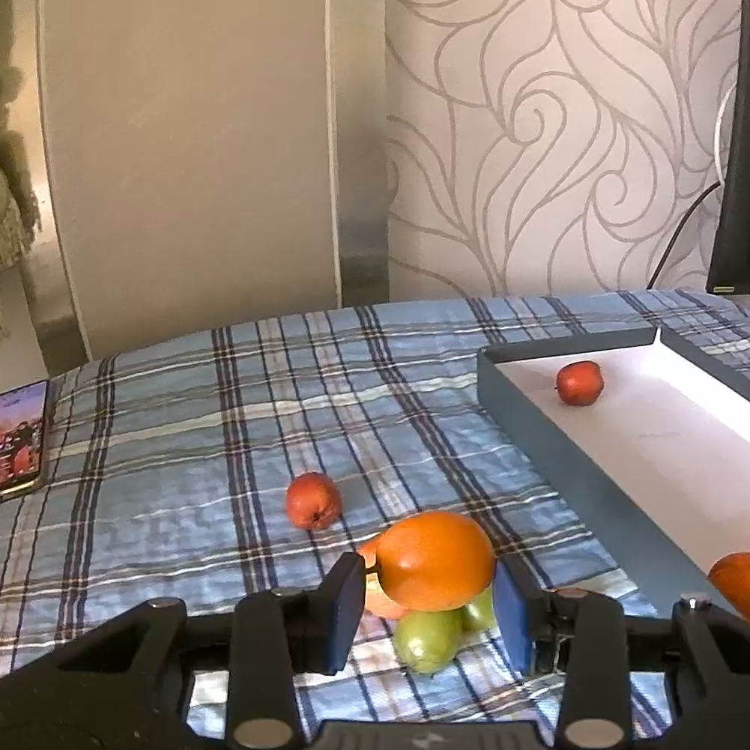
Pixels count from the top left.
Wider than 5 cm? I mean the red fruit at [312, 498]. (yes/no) No.
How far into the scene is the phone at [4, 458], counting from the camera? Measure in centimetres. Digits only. 32.9
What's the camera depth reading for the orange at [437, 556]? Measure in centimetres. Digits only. 14.4
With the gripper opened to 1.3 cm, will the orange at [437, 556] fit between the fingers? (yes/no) No.
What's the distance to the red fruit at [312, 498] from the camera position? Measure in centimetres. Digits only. 28.5
